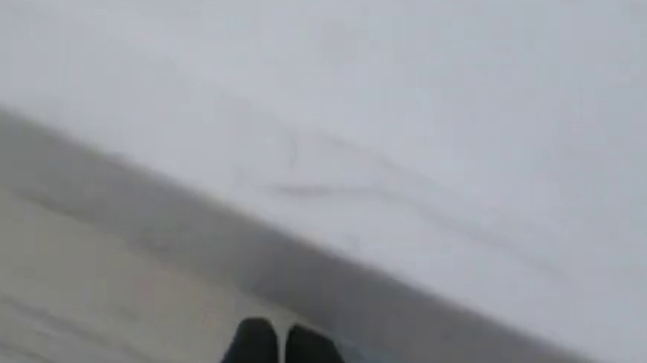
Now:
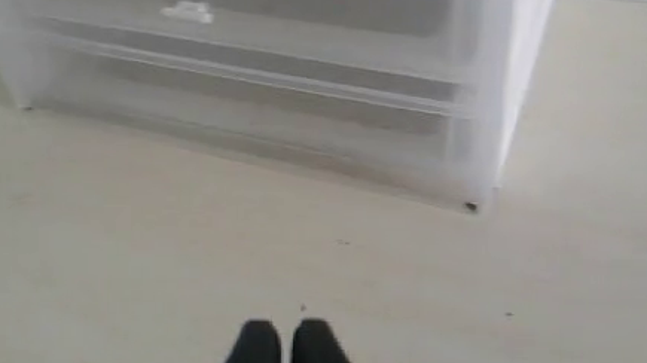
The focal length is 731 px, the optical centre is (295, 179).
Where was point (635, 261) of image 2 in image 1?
out of view
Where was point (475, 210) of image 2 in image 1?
out of view
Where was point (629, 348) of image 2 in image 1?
out of view
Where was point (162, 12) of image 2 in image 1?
out of view
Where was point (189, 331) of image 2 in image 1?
out of view
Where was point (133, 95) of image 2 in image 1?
out of view
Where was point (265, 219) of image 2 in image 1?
out of view
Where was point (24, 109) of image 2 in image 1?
out of view
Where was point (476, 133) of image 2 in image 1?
out of view
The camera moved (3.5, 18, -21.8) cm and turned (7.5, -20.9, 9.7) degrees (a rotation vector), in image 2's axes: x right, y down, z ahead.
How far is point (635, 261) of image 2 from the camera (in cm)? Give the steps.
In image 1: out of view, so can't triangulate
Depth by eye ≈ 39.4 cm
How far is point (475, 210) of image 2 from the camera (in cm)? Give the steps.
In image 1: out of view, so can't triangulate
Depth by eye ≈ 43.6 cm
